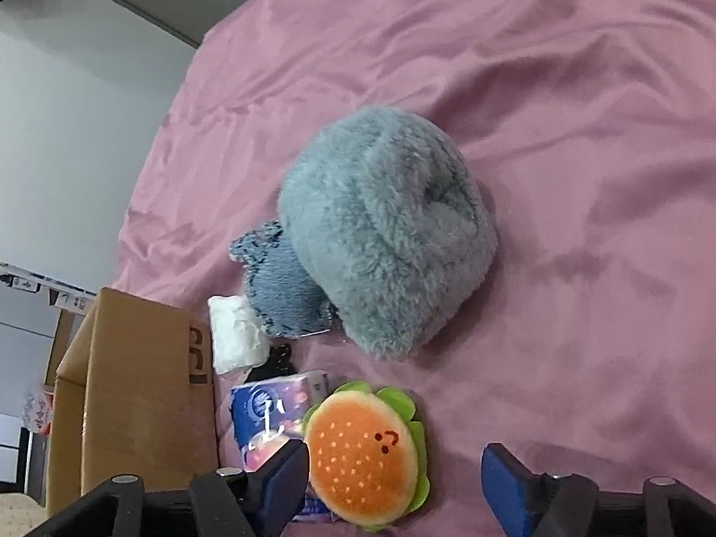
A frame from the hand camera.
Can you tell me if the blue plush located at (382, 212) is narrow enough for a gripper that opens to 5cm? nope
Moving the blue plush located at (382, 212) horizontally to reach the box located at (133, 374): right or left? left
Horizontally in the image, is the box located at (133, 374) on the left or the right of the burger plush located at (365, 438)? left
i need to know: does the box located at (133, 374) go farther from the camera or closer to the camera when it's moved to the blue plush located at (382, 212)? closer
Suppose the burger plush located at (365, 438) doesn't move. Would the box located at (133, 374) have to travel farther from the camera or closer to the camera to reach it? closer
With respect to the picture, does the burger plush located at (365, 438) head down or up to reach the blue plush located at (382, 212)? up
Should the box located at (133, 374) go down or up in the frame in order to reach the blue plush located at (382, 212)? up
